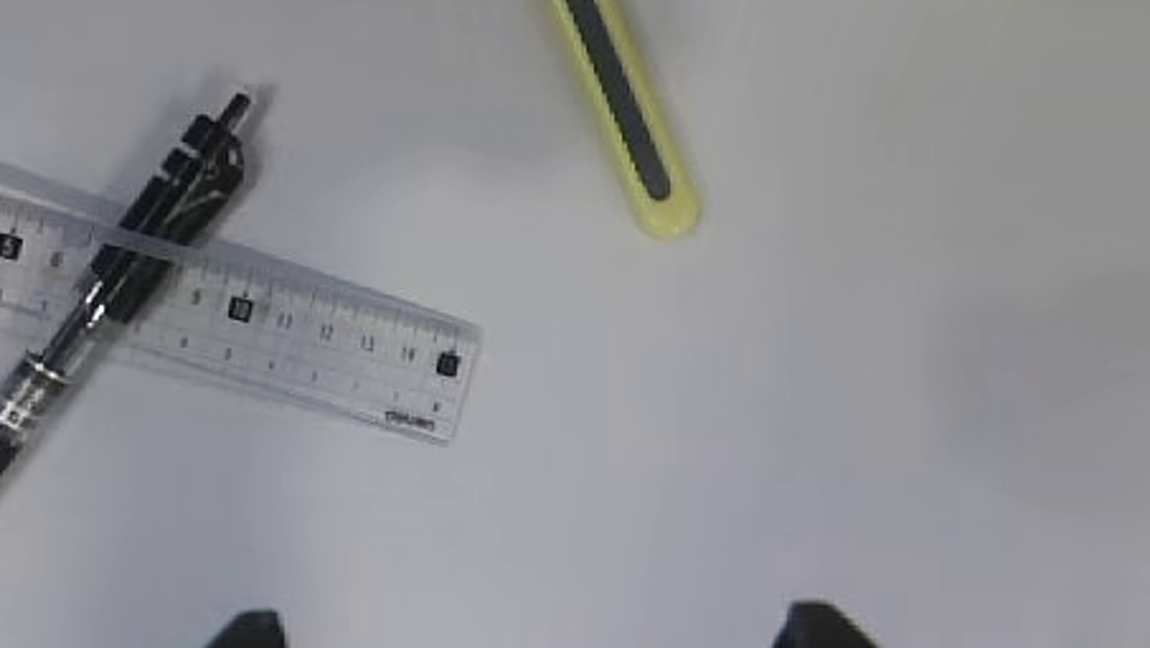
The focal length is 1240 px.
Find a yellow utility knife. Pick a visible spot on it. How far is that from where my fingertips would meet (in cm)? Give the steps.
Where the fingertips would meet: at (526, 644), depth: about 12.1 cm
Yellow utility knife: at (587, 8), depth: about 29.1 cm
Ahead = object depth - fingertip depth = 29.1 - 12.1 = 17.0 cm
Right of the fingertips: about 1.3 cm
Down from the fingertips: about -11.2 cm
Total distance = sqrt(ahead^2 + right^2 + down^2) = sqrt(17.0^2 + 1.3^2 + (-11.2)^2) = 20.4 cm
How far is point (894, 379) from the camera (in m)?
0.32
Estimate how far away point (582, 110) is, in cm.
29.9
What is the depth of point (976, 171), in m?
0.31
